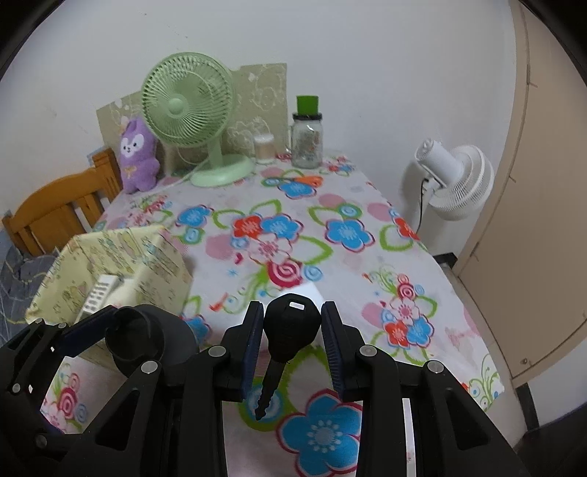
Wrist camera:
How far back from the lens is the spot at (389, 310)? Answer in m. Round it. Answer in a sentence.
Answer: The estimated depth of the spot at (389, 310) from the camera is 0.25 m.
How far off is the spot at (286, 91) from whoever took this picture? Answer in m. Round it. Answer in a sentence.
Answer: The z-distance from the camera to the spot at (286, 91) is 0.52 m.
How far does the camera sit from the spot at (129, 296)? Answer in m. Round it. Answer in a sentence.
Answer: The spot at (129, 296) sits 0.16 m from the camera.
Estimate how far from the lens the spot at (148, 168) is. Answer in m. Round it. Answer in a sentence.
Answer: Relative to the camera, the spot at (148, 168) sits at a depth of 0.49 m.
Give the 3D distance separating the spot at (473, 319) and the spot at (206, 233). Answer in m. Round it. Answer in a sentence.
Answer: The segment joining the spot at (473, 319) and the spot at (206, 233) has a length of 1.39 m.
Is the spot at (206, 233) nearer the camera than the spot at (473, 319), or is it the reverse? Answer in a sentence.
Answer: In the depth comparison of the spot at (206, 233) and the spot at (473, 319), the closer one is the spot at (206, 233).
